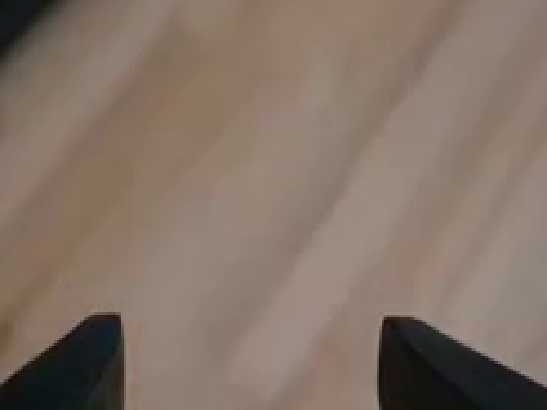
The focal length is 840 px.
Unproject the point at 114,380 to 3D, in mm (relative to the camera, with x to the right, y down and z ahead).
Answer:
(-18, 19, 90)

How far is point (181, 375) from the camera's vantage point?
284 millimetres

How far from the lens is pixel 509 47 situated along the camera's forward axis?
365 mm

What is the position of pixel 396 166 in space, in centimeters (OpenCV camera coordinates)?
(4.7, -1.5, 33.2)

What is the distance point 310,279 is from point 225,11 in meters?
0.12

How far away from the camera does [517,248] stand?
1.084 ft

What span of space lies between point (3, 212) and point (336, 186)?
12.5cm

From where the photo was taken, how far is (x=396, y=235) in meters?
0.32

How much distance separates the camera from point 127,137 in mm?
312

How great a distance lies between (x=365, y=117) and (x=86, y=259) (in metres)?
0.12

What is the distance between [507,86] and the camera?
35.8 cm

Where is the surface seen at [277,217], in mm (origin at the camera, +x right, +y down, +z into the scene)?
(1, 5, 313)

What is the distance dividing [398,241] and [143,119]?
107mm

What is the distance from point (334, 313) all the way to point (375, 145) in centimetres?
7.1

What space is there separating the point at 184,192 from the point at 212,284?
37mm

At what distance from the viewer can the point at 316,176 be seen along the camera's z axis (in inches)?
12.72

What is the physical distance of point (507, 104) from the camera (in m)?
0.35

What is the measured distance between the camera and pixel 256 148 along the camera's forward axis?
32.2 centimetres
